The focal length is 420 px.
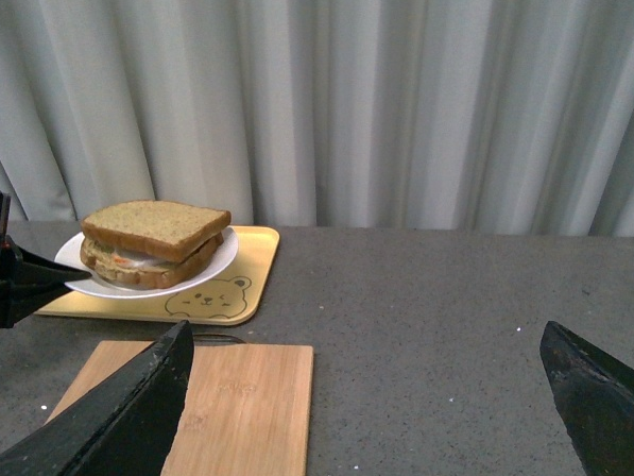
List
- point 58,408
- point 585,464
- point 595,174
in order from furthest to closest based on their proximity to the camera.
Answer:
point 595,174 → point 58,408 → point 585,464

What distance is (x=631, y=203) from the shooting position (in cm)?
67.7

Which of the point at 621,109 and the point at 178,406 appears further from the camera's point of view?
the point at 621,109

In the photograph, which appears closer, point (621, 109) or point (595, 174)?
point (621, 109)

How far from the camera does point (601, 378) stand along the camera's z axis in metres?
0.08

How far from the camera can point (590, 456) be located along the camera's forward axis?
83 millimetres

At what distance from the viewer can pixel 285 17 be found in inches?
22.35

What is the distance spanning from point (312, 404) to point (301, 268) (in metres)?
0.24

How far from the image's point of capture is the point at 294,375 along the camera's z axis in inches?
16.98

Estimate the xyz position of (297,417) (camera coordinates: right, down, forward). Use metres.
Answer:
(-0.017, 0.165, 0.388)

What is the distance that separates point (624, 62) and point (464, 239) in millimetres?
328

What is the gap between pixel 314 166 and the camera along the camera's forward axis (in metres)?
0.70

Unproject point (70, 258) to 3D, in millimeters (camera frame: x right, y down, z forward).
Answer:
(-292, 25, 503)

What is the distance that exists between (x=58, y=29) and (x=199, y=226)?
346mm

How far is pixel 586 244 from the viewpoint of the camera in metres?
0.67

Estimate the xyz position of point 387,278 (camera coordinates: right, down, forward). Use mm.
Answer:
(99, 58, 598)

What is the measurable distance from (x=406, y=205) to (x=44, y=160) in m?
0.61

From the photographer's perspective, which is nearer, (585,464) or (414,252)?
(585,464)

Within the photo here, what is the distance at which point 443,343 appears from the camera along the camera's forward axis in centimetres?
48.5

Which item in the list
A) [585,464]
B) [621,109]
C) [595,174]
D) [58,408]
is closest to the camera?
[585,464]

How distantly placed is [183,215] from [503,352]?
16.08 inches

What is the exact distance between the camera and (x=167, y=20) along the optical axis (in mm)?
567

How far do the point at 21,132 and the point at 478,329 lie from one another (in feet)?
2.40
